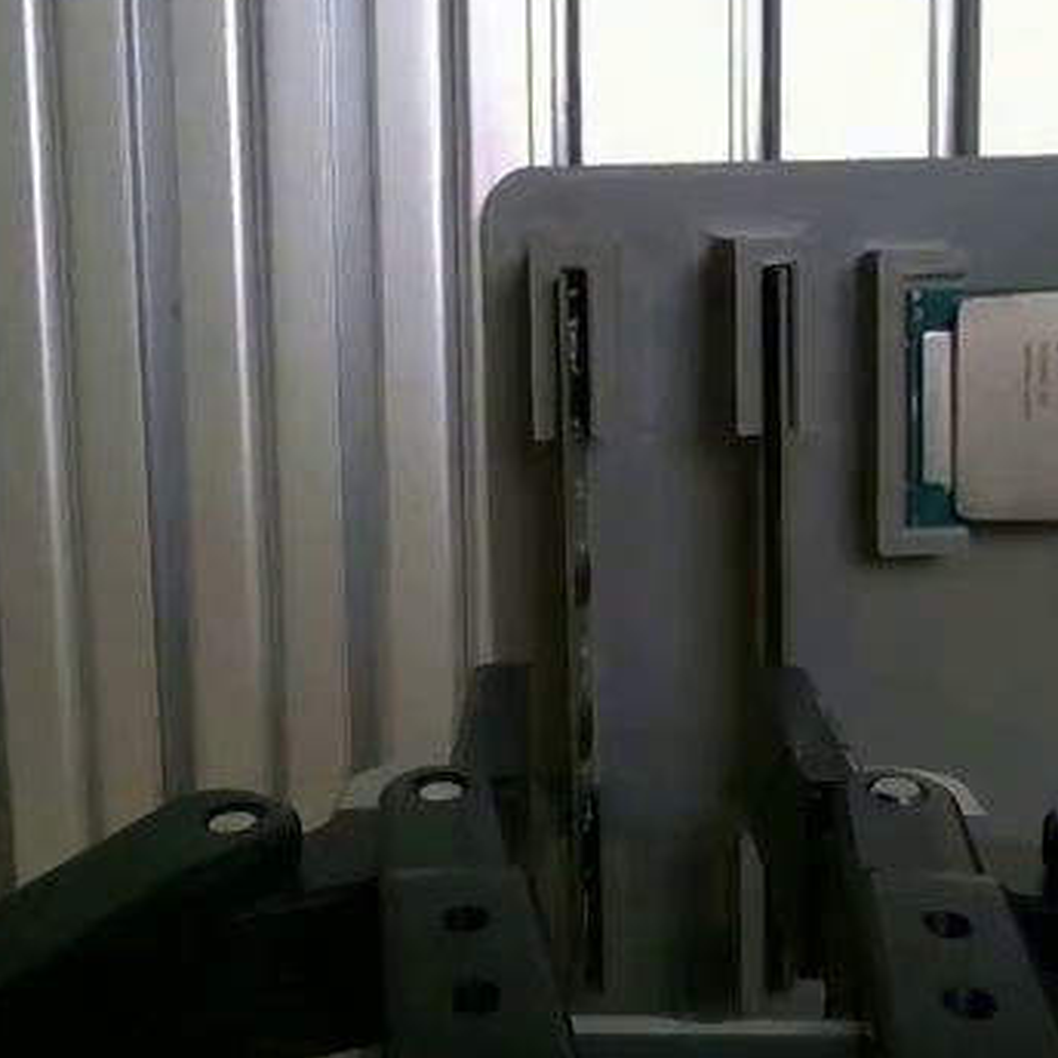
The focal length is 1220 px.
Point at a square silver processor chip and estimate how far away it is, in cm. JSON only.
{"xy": [1053, 370], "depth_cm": 22.3}
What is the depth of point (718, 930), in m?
0.245
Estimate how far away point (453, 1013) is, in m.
0.075
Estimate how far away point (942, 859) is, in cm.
9.7
